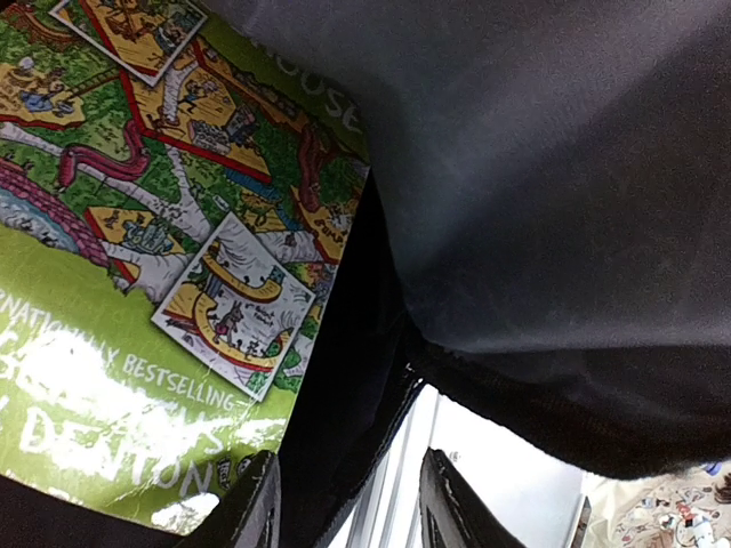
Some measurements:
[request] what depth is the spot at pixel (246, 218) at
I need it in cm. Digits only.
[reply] 10.3
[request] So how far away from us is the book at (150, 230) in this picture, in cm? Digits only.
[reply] 8.1
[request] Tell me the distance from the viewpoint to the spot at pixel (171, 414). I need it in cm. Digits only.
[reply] 7.6
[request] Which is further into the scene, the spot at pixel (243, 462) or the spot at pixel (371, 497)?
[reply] spot at pixel (371, 497)
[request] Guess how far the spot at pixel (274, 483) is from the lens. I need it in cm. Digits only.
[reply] 8.2
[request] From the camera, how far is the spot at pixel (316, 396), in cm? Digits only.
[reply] 11.5
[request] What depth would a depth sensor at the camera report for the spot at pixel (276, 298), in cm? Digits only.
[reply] 10.7
